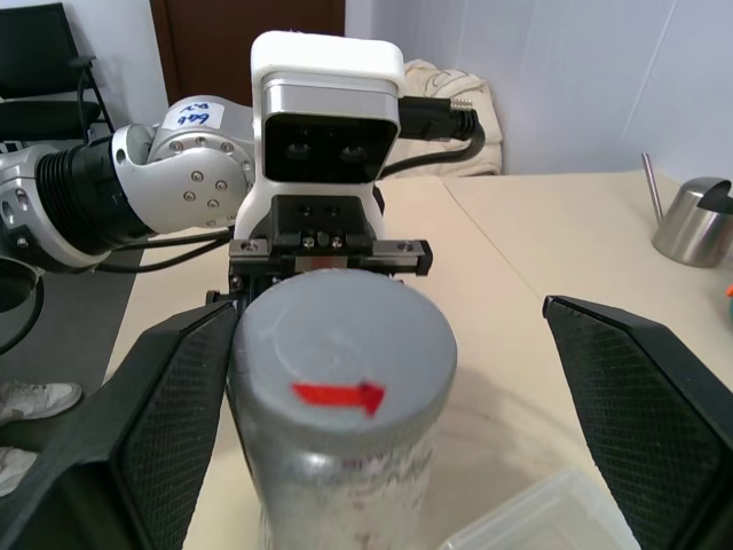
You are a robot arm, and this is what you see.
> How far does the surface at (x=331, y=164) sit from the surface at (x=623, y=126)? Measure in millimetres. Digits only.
896
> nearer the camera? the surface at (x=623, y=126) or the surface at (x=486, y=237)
surface at (x=486, y=237)
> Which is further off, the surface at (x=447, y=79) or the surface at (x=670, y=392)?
surface at (x=447, y=79)
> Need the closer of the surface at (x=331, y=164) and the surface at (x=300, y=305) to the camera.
surface at (x=300, y=305)
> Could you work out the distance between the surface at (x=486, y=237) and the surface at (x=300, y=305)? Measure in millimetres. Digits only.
493
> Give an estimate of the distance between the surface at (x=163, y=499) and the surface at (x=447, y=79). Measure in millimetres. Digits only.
1493
